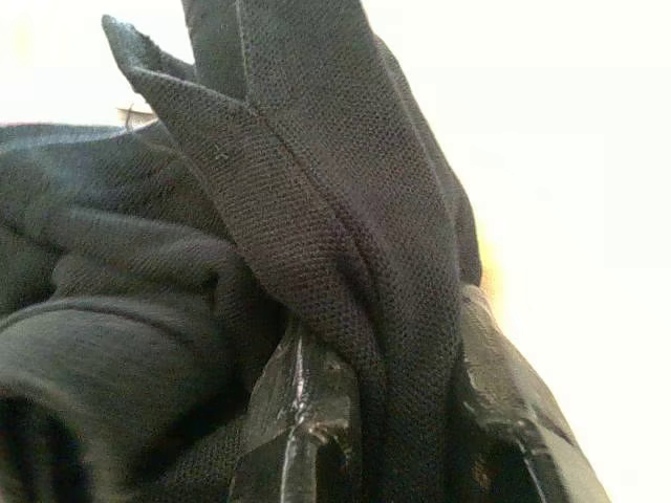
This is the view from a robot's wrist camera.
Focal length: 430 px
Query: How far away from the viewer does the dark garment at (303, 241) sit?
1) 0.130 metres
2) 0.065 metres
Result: 2) 0.065 metres
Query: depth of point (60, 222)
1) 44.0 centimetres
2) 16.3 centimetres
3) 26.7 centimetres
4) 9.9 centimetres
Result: 4) 9.9 centimetres
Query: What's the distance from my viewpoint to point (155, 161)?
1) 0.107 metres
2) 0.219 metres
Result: 1) 0.107 metres
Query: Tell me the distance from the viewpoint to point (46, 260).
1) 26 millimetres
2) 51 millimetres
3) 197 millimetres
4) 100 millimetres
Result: 4) 100 millimetres
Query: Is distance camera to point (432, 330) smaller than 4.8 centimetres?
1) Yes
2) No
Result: 2) No
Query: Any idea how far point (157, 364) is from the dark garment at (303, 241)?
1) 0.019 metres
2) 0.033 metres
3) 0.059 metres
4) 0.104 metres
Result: 2) 0.033 metres
